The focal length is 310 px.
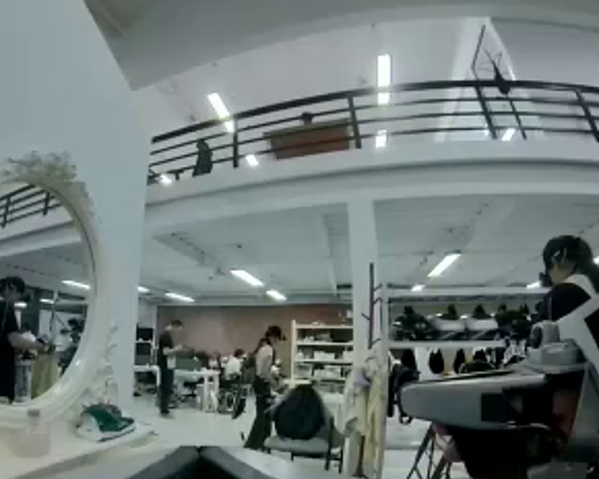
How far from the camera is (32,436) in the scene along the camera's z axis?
40.8 cm

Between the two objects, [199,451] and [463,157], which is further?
[463,157]

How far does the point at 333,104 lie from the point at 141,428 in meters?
3.75

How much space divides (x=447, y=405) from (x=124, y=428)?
826 mm

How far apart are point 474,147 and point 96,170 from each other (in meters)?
3.04

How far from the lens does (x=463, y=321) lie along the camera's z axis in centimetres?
269.7

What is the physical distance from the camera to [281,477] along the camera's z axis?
0.248ft

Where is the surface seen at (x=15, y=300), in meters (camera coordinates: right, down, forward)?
(-0.675, 0.129, 0.534)

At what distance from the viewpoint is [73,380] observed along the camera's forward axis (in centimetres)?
62.0

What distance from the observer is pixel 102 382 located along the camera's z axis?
2.373 feet

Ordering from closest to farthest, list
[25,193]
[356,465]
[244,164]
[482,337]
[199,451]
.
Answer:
[199,451]
[25,193]
[356,465]
[482,337]
[244,164]

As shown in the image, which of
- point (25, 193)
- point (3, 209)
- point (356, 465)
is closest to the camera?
point (3, 209)

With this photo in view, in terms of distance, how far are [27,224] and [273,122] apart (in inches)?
126.70

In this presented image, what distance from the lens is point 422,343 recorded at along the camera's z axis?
2.59 m

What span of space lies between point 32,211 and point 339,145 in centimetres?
311.4

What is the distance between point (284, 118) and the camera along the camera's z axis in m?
3.70

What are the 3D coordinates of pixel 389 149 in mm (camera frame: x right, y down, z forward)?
(842, -828, 3001)

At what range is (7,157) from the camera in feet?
1.66

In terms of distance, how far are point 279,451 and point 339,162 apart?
2.53 m

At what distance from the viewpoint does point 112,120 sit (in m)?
0.98

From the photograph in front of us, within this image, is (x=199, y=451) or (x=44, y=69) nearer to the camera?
(x=199, y=451)

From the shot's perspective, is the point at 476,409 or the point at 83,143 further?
the point at 83,143

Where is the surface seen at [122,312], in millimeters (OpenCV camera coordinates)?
(-584, 240, 904)
